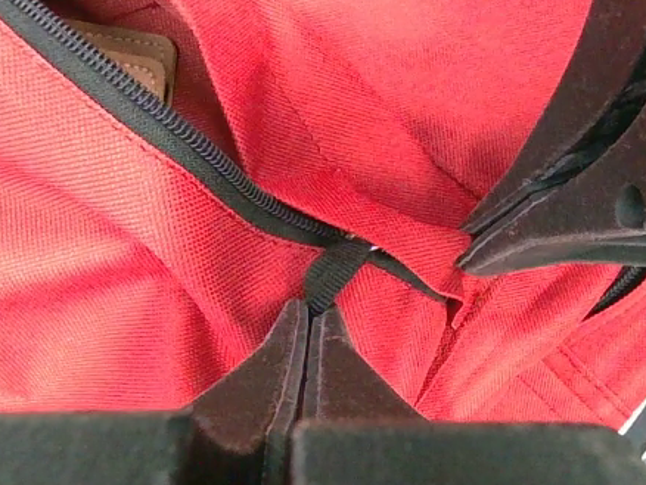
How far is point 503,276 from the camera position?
18.2cm

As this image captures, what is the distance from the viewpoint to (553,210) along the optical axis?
12.1cm

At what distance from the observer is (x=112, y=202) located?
0.136 meters

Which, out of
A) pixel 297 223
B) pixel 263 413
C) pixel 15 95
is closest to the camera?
pixel 263 413

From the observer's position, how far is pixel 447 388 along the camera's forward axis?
18.9 centimetres

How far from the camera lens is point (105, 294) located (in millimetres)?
162

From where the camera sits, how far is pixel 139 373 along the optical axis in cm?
16.8

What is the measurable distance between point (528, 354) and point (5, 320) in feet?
0.531

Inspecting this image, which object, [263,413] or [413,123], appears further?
[413,123]

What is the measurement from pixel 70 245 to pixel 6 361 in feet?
0.133

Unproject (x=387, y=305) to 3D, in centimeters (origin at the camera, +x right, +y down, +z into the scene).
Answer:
(1.9, 1.9, 16.8)

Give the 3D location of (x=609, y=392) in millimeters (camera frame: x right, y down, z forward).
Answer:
(105, 55, 206)

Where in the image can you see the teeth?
[180,128]

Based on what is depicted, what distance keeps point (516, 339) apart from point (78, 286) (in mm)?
137

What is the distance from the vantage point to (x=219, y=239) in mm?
142

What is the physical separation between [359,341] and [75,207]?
3.33 inches

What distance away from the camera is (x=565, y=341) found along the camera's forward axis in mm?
201

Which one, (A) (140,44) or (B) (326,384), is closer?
(B) (326,384)
